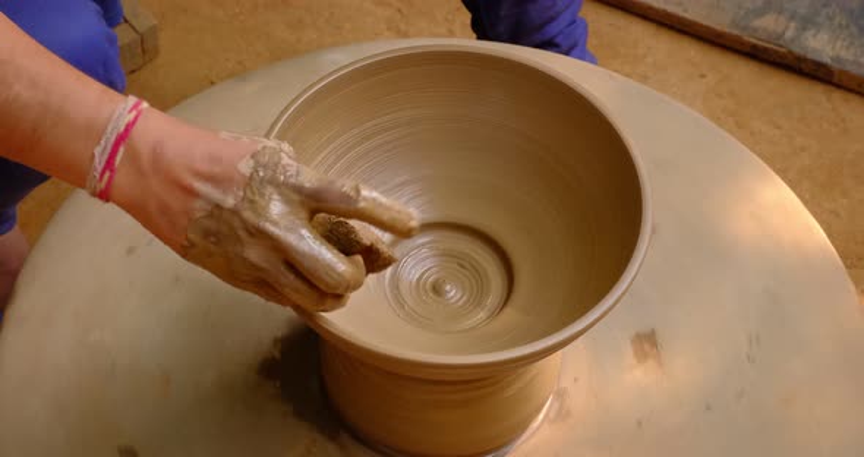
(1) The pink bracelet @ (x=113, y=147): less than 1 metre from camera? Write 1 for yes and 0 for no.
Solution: 1
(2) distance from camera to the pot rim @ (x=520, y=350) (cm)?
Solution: Around 68.6 centimetres.
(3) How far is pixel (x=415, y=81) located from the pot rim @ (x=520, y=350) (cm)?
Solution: 23.6 centimetres or so.
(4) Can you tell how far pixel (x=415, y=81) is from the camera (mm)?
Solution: Looks like 844 millimetres.
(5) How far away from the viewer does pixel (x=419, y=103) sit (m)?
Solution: Pixel (x=419, y=103) sits about 0.864 metres away.
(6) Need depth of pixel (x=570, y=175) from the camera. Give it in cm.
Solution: Somewhere near 85.2 centimetres.
